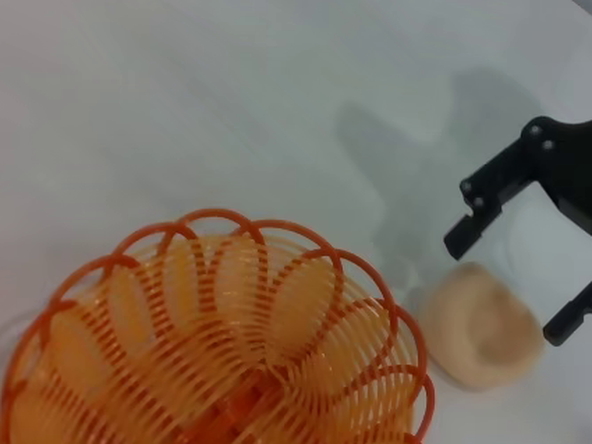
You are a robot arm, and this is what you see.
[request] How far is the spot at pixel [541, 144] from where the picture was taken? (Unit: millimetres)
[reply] About 386 millimetres.
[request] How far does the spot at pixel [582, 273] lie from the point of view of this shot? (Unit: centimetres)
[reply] About 54.9 centimetres.
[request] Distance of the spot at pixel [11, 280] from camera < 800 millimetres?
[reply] Yes.
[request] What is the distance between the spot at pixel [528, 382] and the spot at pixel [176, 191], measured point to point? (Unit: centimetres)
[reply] About 21.3 centimetres.
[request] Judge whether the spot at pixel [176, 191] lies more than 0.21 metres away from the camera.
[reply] Yes.
